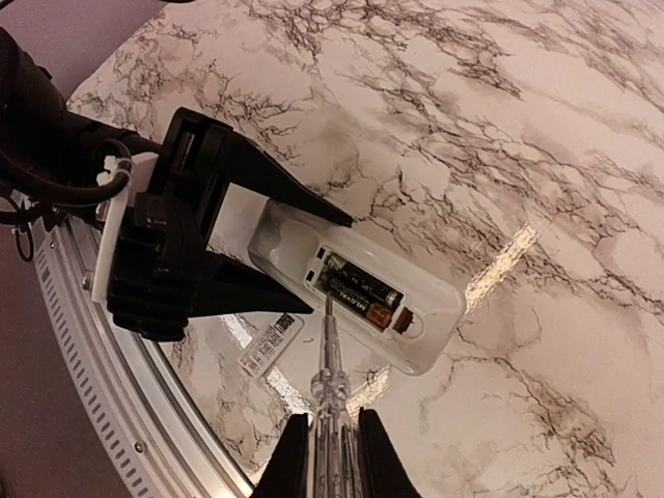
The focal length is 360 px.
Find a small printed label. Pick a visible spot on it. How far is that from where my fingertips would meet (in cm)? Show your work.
Where the fingertips would meet: at (332, 425), depth: about 9.4 cm
Small printed label: at (268, 344), depth: about 25.8 cm
Forward = object depth - fingertip depth = 25.8 - 9.4 = 16.4 cm
Right of the fingertips: about -4.4 cm
Down from the fingertips: about 2.2 cm
Total distance = sqrt(forward^2 + right^2 + down^2) = sqrt(16.4^2 + (-4.4)^2 + 2.2^2) = 17.1 cm
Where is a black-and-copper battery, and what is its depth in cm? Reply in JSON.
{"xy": [344, 269], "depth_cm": 18.0}
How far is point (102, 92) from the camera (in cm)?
43.8
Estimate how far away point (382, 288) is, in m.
0.168
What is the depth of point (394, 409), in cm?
22.6
